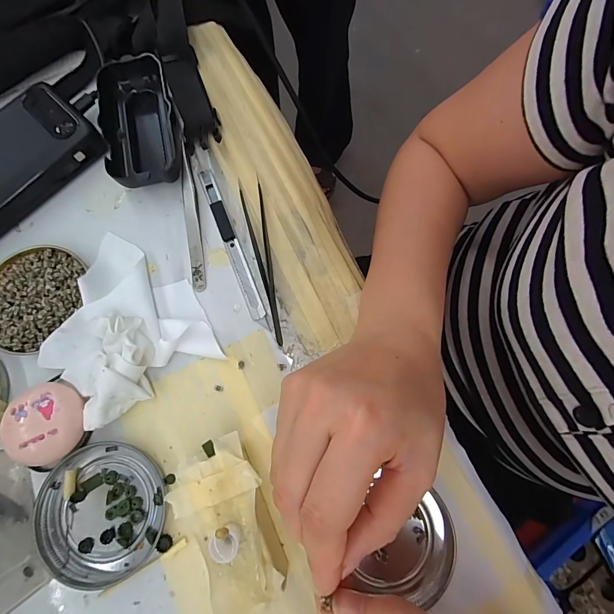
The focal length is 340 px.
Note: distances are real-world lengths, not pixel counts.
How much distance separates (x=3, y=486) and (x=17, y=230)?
0.184 metres

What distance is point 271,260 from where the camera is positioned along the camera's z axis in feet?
0.832

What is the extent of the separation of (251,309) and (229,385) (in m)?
0.055

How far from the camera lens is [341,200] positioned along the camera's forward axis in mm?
1122

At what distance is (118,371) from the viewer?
214mm

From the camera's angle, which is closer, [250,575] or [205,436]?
[250,575]

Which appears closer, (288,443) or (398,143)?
(288,443)

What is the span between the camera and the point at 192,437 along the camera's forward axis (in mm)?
228

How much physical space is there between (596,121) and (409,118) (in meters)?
1.329

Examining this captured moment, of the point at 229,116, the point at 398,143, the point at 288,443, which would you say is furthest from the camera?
the point at 398,143

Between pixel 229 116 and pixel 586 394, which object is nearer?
pixel 586 394

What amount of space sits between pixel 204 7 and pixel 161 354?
0.316m

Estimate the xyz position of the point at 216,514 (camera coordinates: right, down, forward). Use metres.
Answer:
(-0.050, 0.115, 0.187)

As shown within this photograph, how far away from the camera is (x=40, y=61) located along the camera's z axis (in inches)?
11.82

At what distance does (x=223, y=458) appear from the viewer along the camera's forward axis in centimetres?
19.3

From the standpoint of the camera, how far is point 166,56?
0.282 meters

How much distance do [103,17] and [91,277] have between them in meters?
0.226

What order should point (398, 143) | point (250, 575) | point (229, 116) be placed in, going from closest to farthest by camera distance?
point (250, 575) → point (229, 116) → point (398, 143)

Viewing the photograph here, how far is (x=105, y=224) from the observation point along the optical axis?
266mm

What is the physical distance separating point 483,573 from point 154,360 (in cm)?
24.5

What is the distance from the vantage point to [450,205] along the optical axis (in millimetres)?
257

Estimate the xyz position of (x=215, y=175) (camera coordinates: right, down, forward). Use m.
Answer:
(-0.073, -0.104, 0.269)

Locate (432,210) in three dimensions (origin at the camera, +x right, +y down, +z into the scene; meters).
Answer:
(0.092, -0.071, 0.250)
